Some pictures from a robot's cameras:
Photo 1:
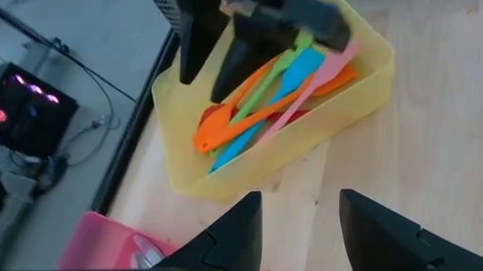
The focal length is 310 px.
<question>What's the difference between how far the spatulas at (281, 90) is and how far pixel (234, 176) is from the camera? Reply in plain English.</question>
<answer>Around 62 mm, I think.</answer>
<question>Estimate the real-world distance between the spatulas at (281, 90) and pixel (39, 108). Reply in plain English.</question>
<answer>Estimated: 2244 mm.</answer>
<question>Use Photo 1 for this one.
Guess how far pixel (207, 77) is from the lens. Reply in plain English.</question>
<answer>It's roughly 441 mm from the lens.</answer>
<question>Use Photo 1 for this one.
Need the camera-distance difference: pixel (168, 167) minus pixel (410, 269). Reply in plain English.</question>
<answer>The gap is 277 mm.</answer>
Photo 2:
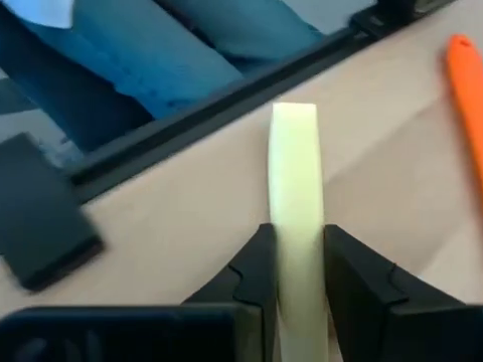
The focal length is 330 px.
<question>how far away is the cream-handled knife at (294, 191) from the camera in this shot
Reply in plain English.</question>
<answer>Close to 109 mm.</answer>
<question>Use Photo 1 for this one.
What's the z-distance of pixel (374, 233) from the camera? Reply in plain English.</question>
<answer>Estimated at 74 mm.</answer>
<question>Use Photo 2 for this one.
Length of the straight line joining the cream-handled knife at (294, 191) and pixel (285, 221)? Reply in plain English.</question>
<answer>Close to 11 mm.</answer>
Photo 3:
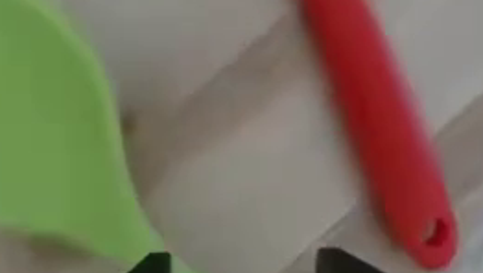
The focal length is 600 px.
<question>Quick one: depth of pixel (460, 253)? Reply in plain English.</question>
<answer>It's 161 mm away.</answer>
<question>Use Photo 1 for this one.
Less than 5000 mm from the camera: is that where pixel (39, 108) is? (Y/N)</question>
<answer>Y</answer>
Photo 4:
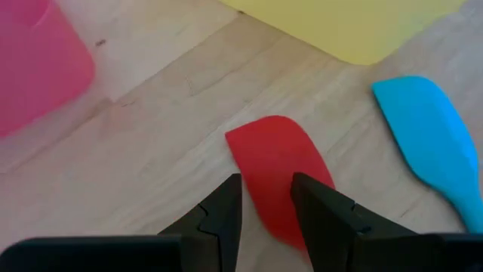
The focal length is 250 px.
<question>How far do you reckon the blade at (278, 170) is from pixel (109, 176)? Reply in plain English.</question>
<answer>Around 79 mm, point to point.</answer>
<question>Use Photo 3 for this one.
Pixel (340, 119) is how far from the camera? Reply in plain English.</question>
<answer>Estimated at 149 mm.</answer>
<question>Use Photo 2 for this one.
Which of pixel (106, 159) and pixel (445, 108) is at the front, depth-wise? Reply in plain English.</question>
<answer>It looks like pixel (106, 159) is nearer.</answer>
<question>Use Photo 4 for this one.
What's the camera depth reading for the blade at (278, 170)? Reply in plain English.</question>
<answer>114 mm, roughly.</answer>
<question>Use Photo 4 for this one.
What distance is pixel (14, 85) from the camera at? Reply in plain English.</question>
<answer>Close to 103 mm.</answer>
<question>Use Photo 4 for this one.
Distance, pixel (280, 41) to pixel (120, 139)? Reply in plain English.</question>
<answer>roughly 101 mm</answer>
